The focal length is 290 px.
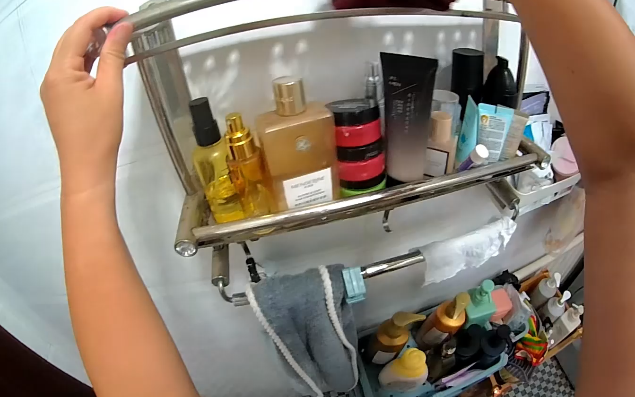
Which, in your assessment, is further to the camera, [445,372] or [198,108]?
[445,372]

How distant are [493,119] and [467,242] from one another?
185 mm

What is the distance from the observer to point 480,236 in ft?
1.274

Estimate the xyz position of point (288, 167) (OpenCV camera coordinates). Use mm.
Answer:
(-28, -30, 284)

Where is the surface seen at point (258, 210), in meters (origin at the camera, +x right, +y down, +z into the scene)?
(-0.062, 0.013, 0.300)

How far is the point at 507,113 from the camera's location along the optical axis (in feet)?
0.939

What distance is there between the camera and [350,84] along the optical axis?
35.5 cm

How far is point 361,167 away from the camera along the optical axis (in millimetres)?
311

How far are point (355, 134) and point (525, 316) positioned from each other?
2.317 feet

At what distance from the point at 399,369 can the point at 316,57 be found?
1.881 feet

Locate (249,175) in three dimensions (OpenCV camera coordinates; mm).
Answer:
(-67, -22, 279)

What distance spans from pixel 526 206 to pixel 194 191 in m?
0.550

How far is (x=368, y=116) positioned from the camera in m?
0.287

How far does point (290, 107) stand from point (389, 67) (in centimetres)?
10.6

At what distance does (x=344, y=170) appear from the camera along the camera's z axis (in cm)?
30.6

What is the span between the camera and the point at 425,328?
58.7 cm

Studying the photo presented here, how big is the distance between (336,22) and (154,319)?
352 millimetres

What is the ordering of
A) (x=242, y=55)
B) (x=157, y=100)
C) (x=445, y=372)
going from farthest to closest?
(x=445, y=372)
(x=242, y=55)
(x=157, y=100)

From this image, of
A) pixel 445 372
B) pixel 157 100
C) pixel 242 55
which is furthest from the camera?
pixel 445 372

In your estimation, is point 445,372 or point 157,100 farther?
point 445,372

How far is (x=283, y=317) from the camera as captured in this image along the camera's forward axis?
1.201 ft

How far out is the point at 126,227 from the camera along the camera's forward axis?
0.431 m
